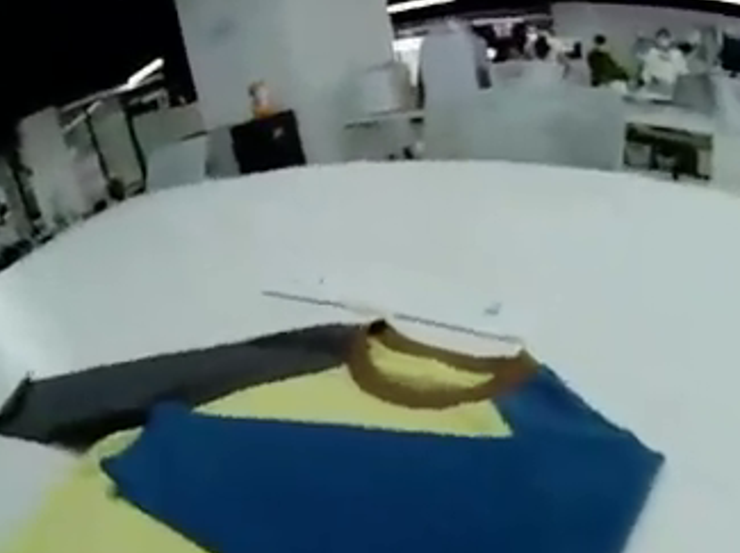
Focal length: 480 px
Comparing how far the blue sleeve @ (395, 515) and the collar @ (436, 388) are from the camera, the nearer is the blue sleeve.
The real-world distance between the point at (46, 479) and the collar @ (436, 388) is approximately 12.3 in.
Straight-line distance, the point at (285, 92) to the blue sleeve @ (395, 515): 115.1 in.
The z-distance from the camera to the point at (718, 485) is 7.5 in.
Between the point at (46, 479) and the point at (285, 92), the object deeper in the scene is the point at (285, 92).
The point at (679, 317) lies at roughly 13.6 in from the camera.
